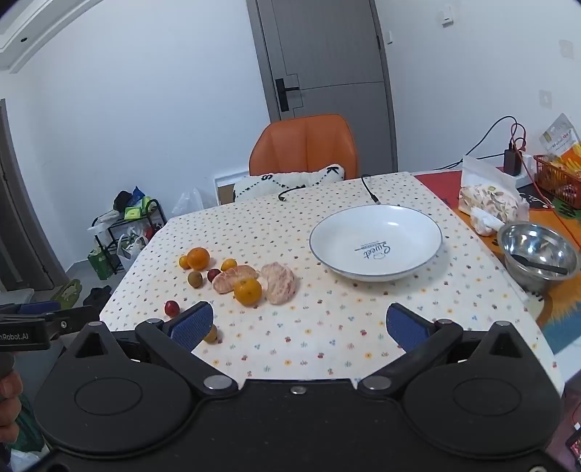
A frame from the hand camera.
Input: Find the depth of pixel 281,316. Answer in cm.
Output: around 34.8 cm
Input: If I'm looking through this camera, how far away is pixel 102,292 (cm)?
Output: around 169.4 cm
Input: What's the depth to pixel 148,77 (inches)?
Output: around 59.0 in
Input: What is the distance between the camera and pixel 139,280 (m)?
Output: around 0.481 m
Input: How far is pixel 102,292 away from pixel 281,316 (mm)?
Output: around 2049 mm
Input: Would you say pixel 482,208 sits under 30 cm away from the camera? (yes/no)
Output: no
